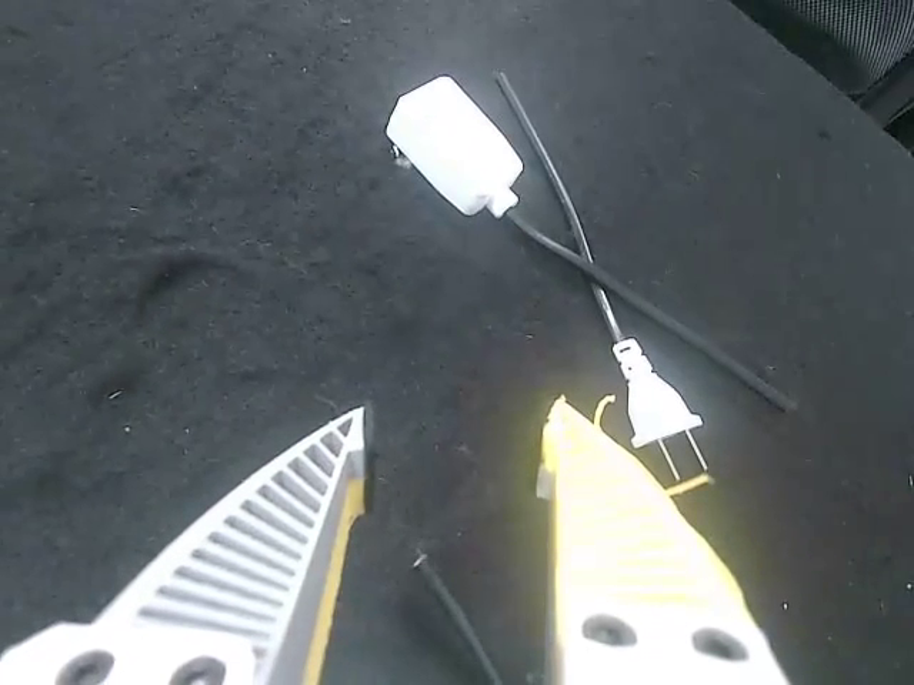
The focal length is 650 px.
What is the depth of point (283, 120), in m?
0.26
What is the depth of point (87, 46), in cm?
25.2
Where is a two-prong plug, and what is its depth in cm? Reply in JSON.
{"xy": [656, 407], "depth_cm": 24.3}
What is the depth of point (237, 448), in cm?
19.8
